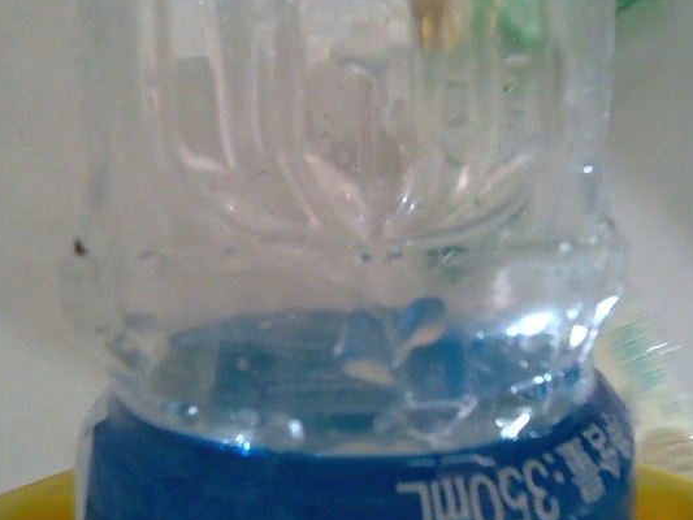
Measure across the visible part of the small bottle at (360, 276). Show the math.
Physical size: about 21.2 cm
Endpoints: (63, 276), (622, 276)
Apparent size = 622 - 63 = 559 px
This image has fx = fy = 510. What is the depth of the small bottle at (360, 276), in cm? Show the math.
Depth = focal length * physical size / apparent size = 510 * 21.2 / 559 = 19.3 cm
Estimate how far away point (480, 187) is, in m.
0.204
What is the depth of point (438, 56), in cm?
20.5
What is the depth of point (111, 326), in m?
0.163
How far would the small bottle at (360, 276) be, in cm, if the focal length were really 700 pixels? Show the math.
Depth = focal length * physical size / apparent size = 700 * 21.2 / 559 = 26.5 cm
